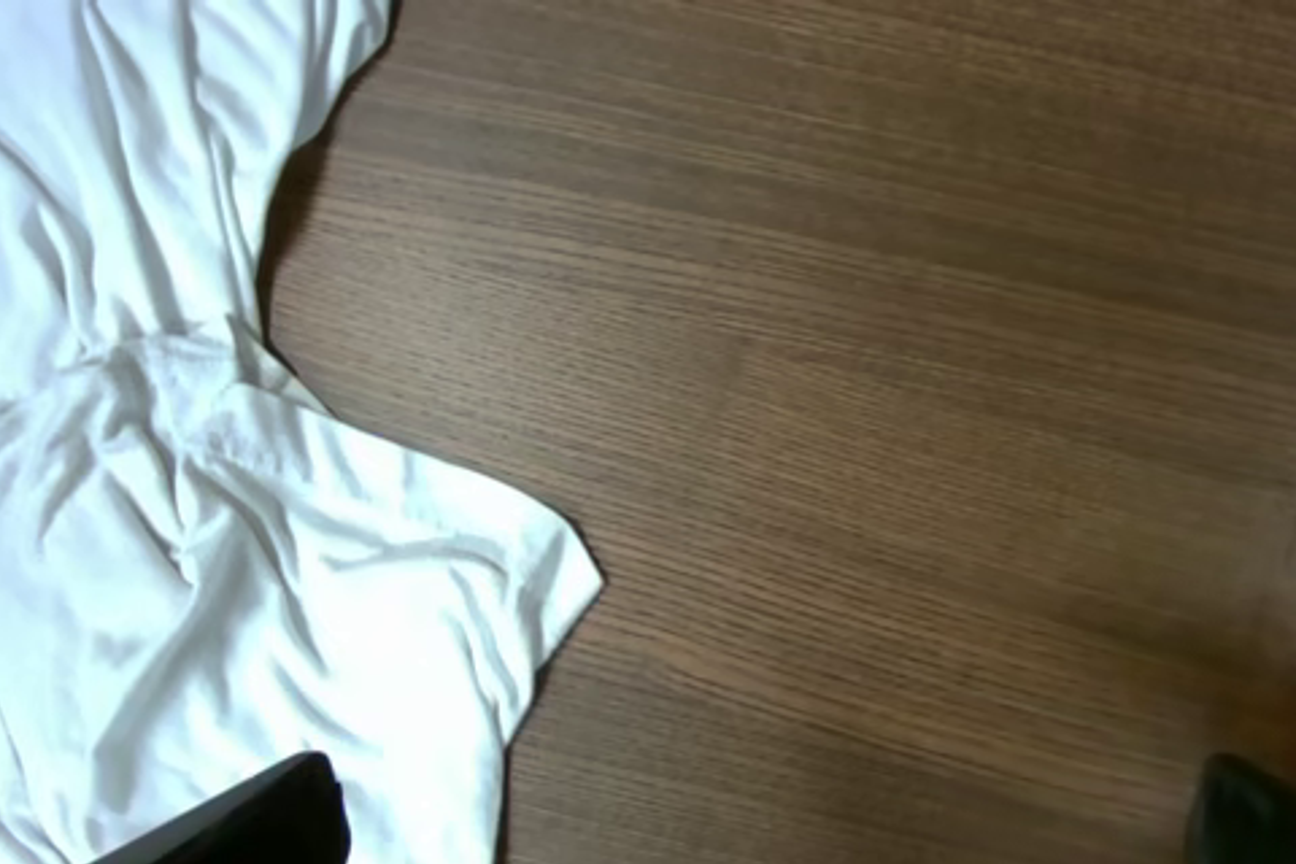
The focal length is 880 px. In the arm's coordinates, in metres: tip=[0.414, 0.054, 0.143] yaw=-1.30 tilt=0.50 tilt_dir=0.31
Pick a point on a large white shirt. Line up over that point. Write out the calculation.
Large white shirt: at (228, 589)
Spot straight below the gripper: (779, 633)
Offset right in the image ≈ -0.149 m
Offset up in the image ≈ 0.010 m
Image right, in the arm's axes = (cos(yaw), sin(yaw)) = (cos(-1.30), sin(-1.30)) = (0.267, -0.964)
Image up, in the arm's axes = (-sin(yaw), cos(yaw)) = (0.964, 0.267)
Move = offset right × image right + offset up × image up = -0.149 × (0.267, -0.964) + 0.010 × (0.964, 0.267) = (-0.030, 0.146) m
New position = tip + move = (0.414, 0.054) + (-0.030, 0.146) = (0.384, 0.200) m
Length of the move = √((-0.030)² + 0.146²) = 0.149 m
Lined up before moving (within 0.02 m)? 0.149 ≥ 0.02, so no
